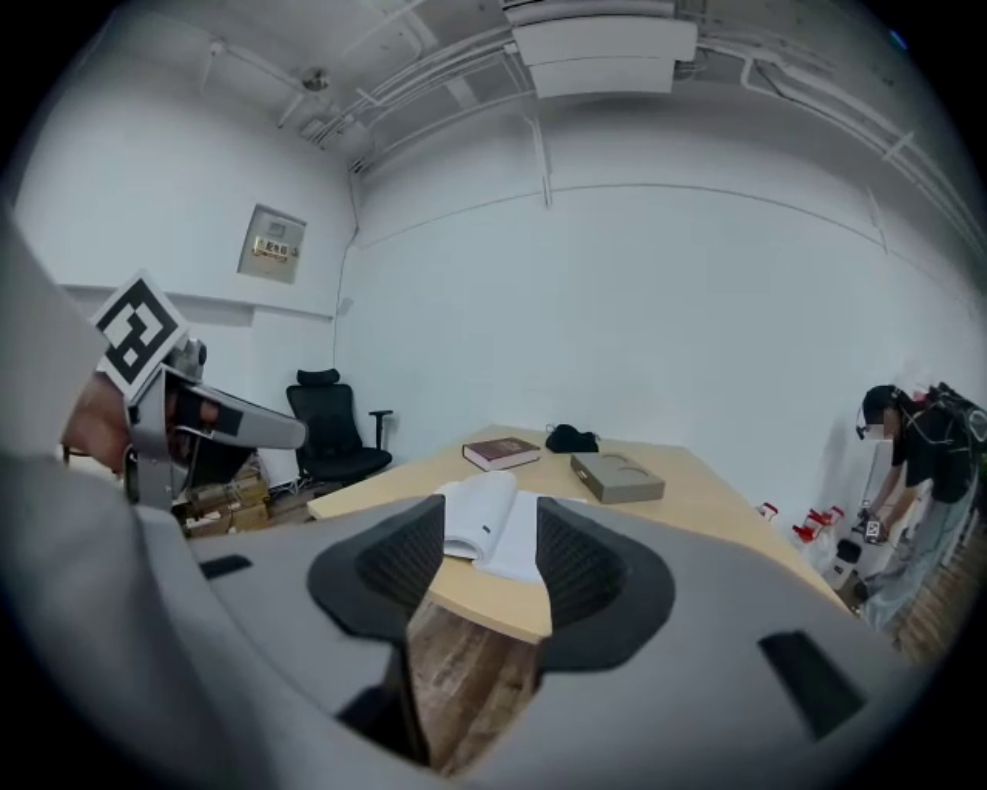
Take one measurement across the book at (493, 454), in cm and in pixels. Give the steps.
Physical size ≈ 23.9 cm
Endpoints: (468, 459), (538, 447)
Size in the image = sqrt((538 - 468)^2 + (459 - 447)^2) = 71 px
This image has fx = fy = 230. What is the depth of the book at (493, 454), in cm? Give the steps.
Distance from the camera = focal length * physical size / size in the image = 230 * 23.9 / 71 = 77.4 cm
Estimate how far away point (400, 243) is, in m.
1.541
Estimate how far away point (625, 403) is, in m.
1.027
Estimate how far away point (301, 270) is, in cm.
144.3
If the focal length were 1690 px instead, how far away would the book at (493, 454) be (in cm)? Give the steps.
Distance from the camera = focal length * physical size / size in the image = 1690 * 23.9 / 71 = 568.9 cm
